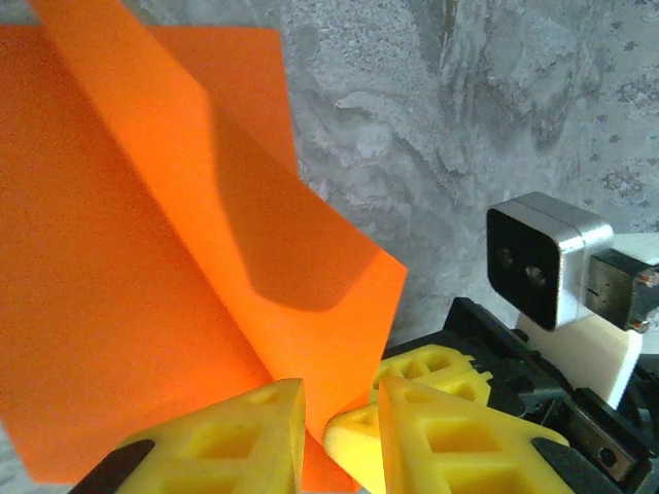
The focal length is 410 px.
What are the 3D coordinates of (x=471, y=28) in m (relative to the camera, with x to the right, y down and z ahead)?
(0.074, -0.119, 0.217)

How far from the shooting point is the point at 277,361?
0.129m

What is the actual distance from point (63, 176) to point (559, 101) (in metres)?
0.399

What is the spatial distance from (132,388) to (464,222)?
207 millimetres

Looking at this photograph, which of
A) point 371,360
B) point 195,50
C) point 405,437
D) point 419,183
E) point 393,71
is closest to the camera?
point 405,437

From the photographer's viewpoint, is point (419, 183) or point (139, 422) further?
point (419, 183)

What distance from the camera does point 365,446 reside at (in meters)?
0.140

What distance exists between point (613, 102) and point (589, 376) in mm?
527

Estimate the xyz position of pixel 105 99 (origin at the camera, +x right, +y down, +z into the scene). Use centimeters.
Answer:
(-5.0, -3.2, 8.7)

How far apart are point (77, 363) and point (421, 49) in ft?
0.594

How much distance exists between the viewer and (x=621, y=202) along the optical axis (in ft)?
1.807

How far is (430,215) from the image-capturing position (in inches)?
8.64

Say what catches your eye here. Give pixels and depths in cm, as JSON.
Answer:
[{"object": "paper", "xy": [154, 268], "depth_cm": 10.9}]

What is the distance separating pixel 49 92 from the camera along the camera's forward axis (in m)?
0.085

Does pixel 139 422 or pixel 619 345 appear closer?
pixel 139 422

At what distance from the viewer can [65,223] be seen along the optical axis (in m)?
0.091

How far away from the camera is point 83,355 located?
0.099 m

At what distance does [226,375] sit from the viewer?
0.133 meters
